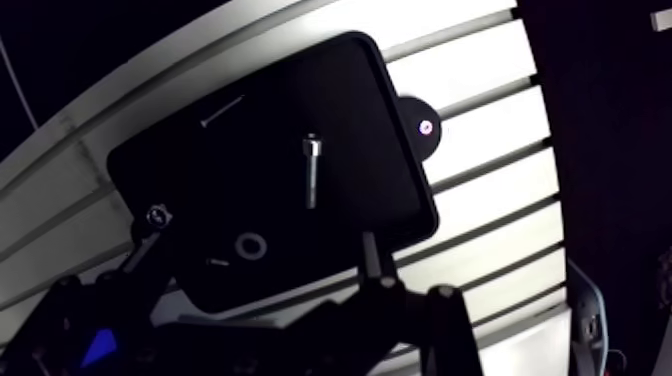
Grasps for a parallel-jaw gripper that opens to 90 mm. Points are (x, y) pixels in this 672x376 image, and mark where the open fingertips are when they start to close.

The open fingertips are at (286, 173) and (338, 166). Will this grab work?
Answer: Yes

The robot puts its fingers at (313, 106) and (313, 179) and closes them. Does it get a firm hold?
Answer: No

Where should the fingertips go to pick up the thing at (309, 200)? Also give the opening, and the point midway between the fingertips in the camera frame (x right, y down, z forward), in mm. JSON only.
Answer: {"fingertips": [[285, 159], [334, 175]], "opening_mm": 34, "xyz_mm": [-14, -20, 251]}

